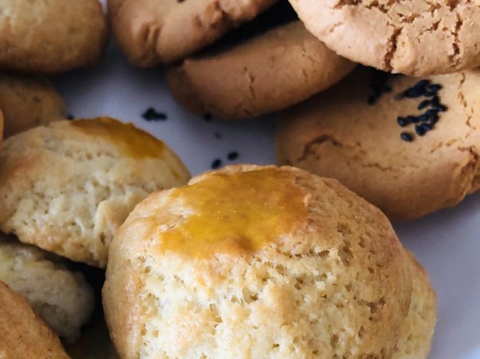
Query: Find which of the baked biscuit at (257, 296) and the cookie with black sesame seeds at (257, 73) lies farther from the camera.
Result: the cookie with black sesame seeds
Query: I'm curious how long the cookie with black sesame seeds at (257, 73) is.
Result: 1.7 inches
